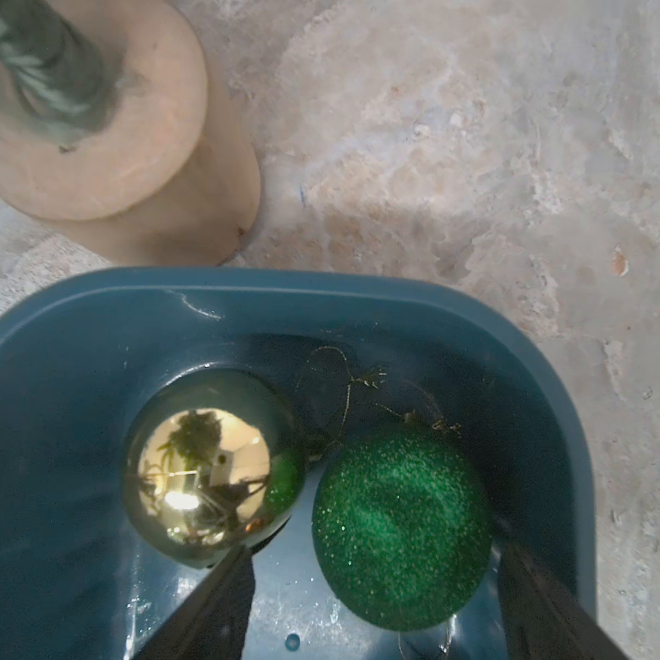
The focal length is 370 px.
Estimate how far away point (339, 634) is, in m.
0.152
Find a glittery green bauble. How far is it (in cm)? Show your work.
Position in the image: (400, 502)
Edges: (318, 557), (485, 502)
Size in the image = sqrt((485 - 318)**2 + (557 - 502)**2) = 176 px
Actual size ~ 5.1 cm
Distance = focal length * actual size / size in the image = 370 * 5.1 / 176 = 10.7 cm
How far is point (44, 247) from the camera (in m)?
0.163
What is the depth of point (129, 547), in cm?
14.3
